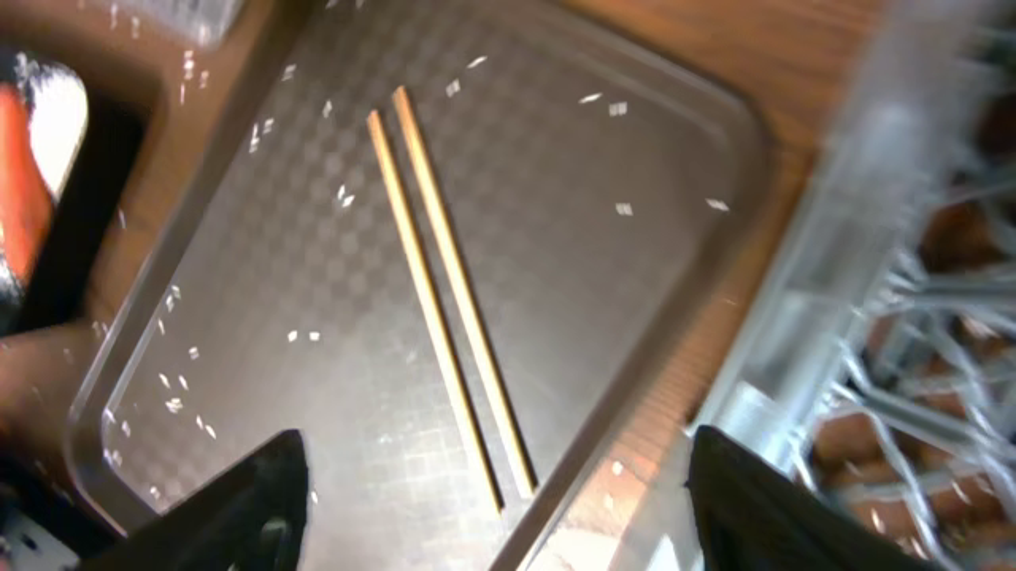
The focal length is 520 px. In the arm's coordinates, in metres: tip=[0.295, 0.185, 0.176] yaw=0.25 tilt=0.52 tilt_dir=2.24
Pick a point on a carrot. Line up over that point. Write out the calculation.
Carrot: pixel (26, 205)
Where the gripper would land: (584, 364)
Gap right in the picture ~ -0.372 m
Gap up in the picture ~ 0.096 m
Picture right, in the arm's axes = (cos(yaw), sin(yaw)) = (cos(0.25), sin(0.25)) = (0.969, 0.247)
Picture up, in the arm's axes = (-sin(yaw), cos(yaw)) = (-0.247, 0.969)
Move = gap right * picture right + gap up * picture up = -0.372 * (0.969, 0.247) + 0.096 * (-0.247, 0.969) = (-0.384, 0.001) m
Target = tip + move = (0.295, 0.185) + (-0.384, 0.001) = (-0.089, 0.186) m
Distance to move = sqrt((-0.384)**2 + 0.001**2) = 0.384 m
Lined up to begin with (within 0.02 m)? 0.384 >= 0.02, so no
